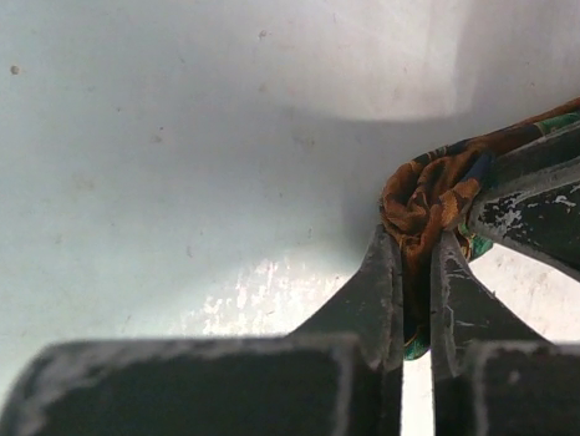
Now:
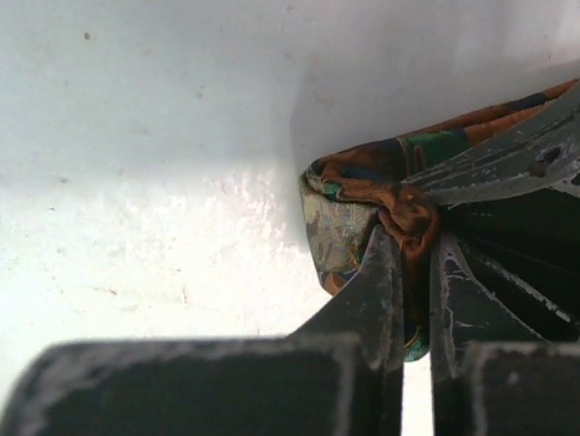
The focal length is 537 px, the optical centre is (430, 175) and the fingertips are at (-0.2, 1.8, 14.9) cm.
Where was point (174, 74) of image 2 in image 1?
[127, 114]
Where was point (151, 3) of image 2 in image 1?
[96, 29]
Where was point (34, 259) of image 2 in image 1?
out of view
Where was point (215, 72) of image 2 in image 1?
[177, 111]
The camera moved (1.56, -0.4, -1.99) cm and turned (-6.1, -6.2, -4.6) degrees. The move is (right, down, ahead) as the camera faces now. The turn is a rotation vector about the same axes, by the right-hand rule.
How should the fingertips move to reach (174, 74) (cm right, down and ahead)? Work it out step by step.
In image 1: (127, 114)
Lens distortion: small
Corrected for the turn = (127, 114) rotated by (6.1, 6.2, 4.6) degrees = (202, 39)
Disparity in y = 39 - 74 = -35 px
Pixels from centre = 39 - 175 = -136 px
Depth = (focal length * move down - pixels from centre * move ahead) / disparity = (537 * (-0.4) - (-136) * (-1.99)) / (-35) = (-214.8 - 270.64) / (-35) = -485.44 / (-35) = 13.9 cm
Right of the camera = (x - centre x) * depth / focal length = (174 - 430) * 13.9 / 537 = -6.6 cm
Down from the camera = (y - centre y) * depth / focal length = (74 - 175) * 13.9 / 537 = -2.6 cm
Offset = (right, down, depth) - fingertips = (-6.6, -2.6, 13.9) - (-0.2, 1.8, 14.9) = (-6.4, -4.4, -1.0) cm
If I closed now, would that point be between the fingertips? no
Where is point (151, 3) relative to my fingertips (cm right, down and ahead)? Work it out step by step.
In image 1: (96, 29)
Lens distortion: small
Corrected for the turn = (96, 29) rotated by (6.1, 6.2, 4.6) degrees = (176, -48)
Disparity in y = -48 - 3 = -51 px
Pixels from centre = -48 - 175 = -223 px
Depth = (focal length * move down - pixels from centre * move ahead) / disparity = (537 * (-0.4) - (-223) * (-1.99)) / (-51) = (-214.8 - 443.77) / (-51) = -658.57 / (-51) = 12.9 cm
Right of the camera = (x - centre x) * depth / focal length = (151 - 430) * 12.9 / 537 = -6.7 cm
Down from the camera = (y - centre y) * depth / focal length = (3 - 175) * 12.9 / 537 = -4.1 cm
Offset = (right, down, depth) - fingertips = (-6.7, -4.1, 12.9) - (-0.2, 1.8, 14.9) = (-6.5, -5.9, -2.0) cm
If I closed now, would that point be between the fingertips? no
